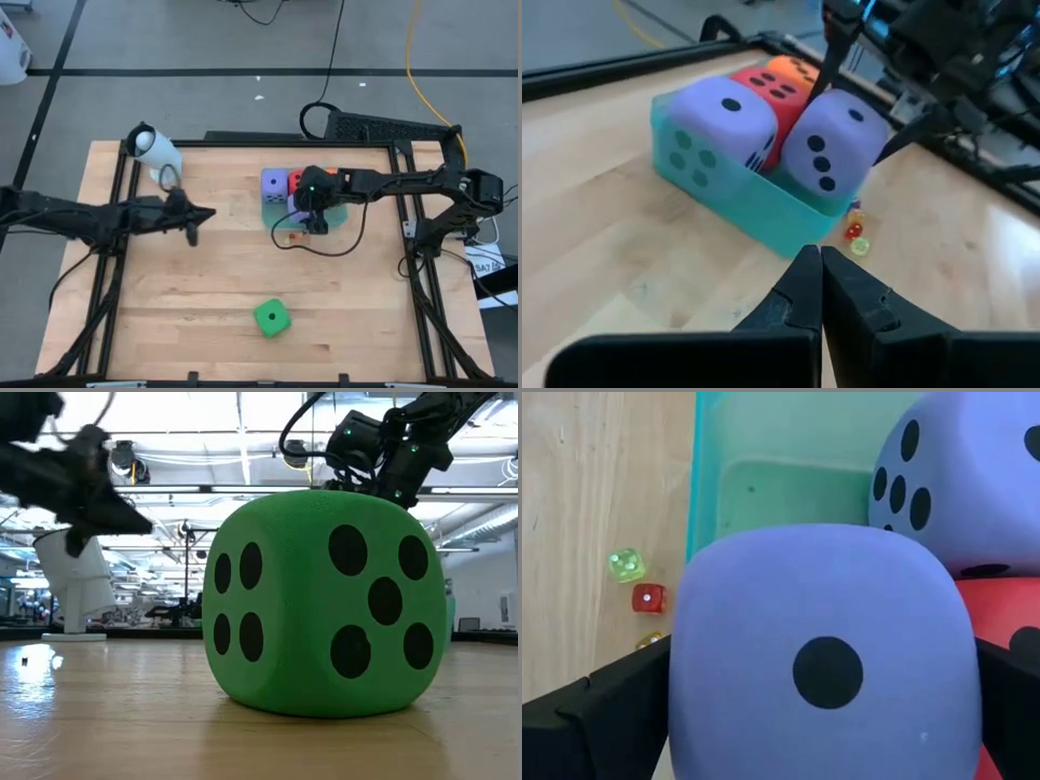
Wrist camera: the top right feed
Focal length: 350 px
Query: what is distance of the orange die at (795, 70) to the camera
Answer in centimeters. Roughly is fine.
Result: About 40 cm from the camera.
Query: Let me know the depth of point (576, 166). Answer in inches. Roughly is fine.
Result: It's about 12 in away.
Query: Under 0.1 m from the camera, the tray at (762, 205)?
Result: no
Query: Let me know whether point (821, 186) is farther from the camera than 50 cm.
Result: no
